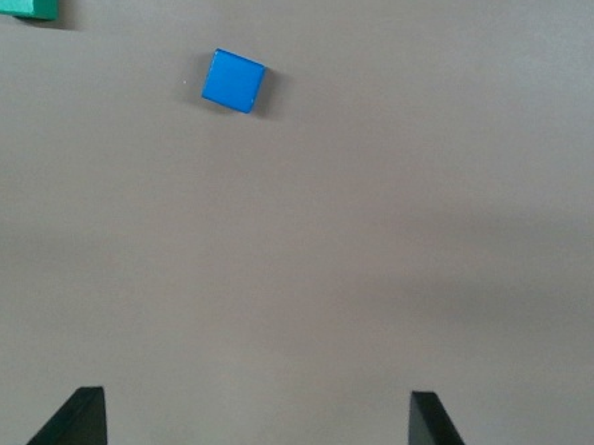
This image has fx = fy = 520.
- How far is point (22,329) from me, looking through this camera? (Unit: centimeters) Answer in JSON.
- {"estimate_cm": 63.4}
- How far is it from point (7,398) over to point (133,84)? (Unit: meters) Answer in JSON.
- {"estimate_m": 0.437}
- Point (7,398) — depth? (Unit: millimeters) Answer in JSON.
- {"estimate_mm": 662}
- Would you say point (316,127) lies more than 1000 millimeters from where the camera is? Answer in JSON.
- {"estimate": false}
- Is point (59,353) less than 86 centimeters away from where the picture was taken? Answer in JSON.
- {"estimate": true}
